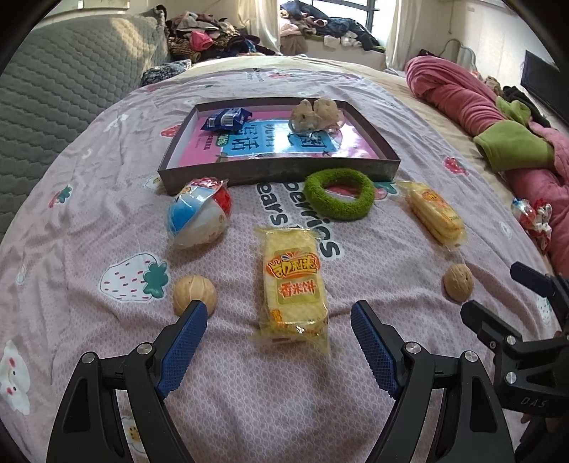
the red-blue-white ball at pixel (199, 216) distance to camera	156 mm
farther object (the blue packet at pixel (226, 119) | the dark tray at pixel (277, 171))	the blue packet
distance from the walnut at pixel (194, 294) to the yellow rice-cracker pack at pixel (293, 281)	67 mm
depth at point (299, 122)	301 mm
